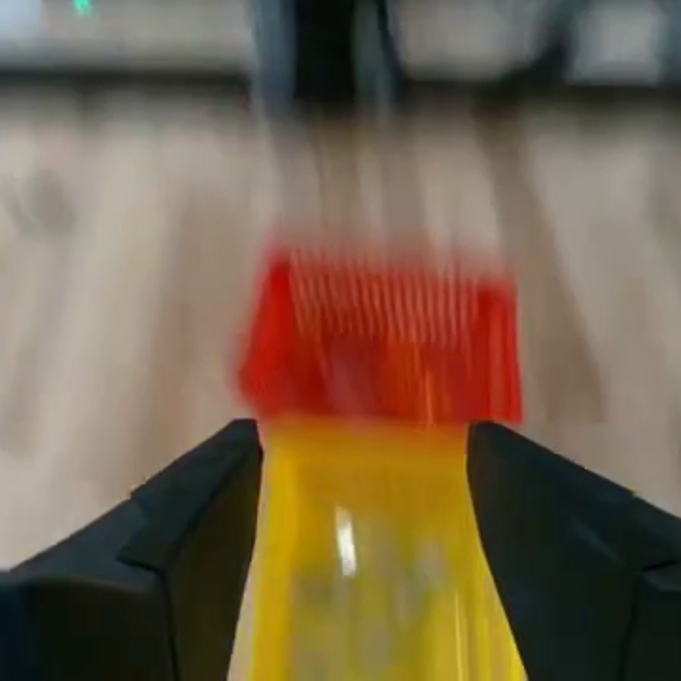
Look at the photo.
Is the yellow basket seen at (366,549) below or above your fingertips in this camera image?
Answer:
The yellow basket seen at (366,549) appears below the fingertips in the camera image.
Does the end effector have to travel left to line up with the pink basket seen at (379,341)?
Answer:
no
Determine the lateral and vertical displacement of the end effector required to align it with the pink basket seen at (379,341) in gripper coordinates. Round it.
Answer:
It's 3 centimetres right and 8 centimetres down in the gripper's frame.
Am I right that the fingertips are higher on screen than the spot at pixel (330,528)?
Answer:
Yes.
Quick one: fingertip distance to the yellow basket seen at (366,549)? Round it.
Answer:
I estimate 24 centimetres.
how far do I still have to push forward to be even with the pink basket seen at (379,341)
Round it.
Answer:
Approx. 28 centimetres.
